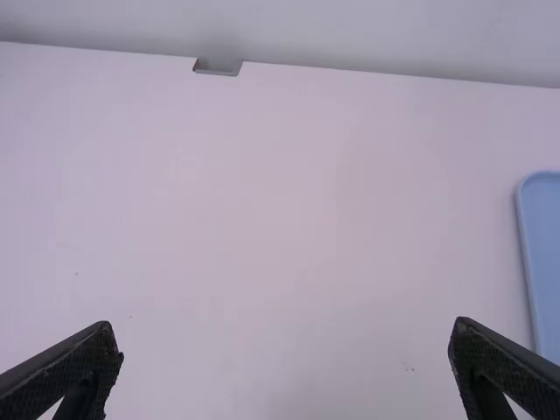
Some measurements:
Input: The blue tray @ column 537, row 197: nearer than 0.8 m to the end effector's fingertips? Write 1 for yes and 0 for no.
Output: 1
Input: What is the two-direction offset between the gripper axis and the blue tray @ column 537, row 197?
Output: right 0.253 m, then down 0.059 m
